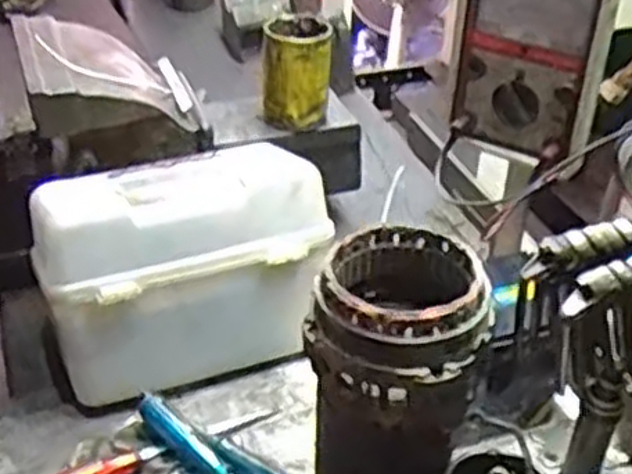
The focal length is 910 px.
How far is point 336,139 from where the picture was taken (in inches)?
42.91

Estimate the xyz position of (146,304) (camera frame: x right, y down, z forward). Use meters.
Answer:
(-0.155, 0.061, 0.823)

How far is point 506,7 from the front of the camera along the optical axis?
72.8 centimetres

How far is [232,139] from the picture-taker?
41.15 inches

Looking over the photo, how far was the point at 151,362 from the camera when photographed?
2.802 ft

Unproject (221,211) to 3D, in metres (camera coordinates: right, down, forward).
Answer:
(-0.088, -0.024, 0.836)

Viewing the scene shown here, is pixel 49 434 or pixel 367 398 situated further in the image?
pixel 49 434

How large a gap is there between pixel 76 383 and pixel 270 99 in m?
0.397

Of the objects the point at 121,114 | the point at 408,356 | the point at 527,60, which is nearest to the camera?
the point at 408,356

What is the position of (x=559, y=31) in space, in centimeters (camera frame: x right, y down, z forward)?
(18.9, -16.0, 71.0)

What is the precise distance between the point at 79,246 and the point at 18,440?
195 millimetres

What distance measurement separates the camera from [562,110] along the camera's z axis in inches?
29.29

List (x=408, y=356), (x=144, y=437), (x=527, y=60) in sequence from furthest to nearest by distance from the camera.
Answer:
(x=144, y=437) → (x=527, y=60) → (x=408, y=356)

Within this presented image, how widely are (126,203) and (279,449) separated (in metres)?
0.264

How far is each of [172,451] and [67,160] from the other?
0.348m

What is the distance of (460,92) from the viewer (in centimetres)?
78.7

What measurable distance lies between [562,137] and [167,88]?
0.459 metres

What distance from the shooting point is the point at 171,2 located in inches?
68.38

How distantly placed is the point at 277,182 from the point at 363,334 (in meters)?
0.261

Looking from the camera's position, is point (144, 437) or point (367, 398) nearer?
point (367, 398)

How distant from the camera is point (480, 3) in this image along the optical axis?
738mm

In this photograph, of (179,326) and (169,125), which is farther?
(169,125)

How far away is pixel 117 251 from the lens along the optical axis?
795mm
